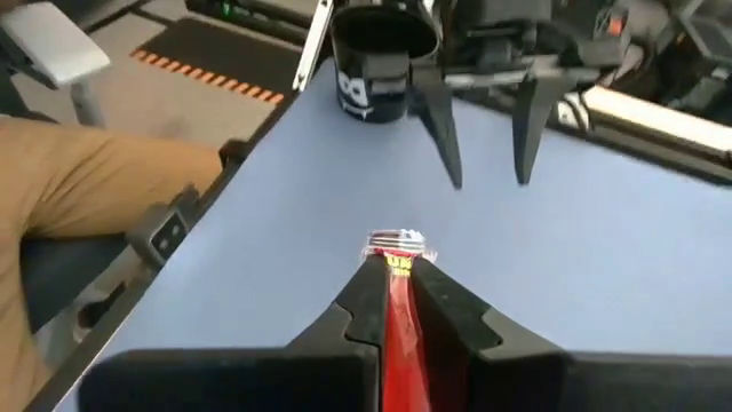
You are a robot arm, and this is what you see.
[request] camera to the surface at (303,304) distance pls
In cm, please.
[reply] 37 centimeters
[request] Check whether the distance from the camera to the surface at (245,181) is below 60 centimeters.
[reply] Yep
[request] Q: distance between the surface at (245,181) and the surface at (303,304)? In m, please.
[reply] 0.18 meters
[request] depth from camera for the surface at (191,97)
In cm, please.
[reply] 172 centimeters
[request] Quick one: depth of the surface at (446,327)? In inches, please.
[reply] 3 inches
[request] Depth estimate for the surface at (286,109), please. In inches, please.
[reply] 21 inches
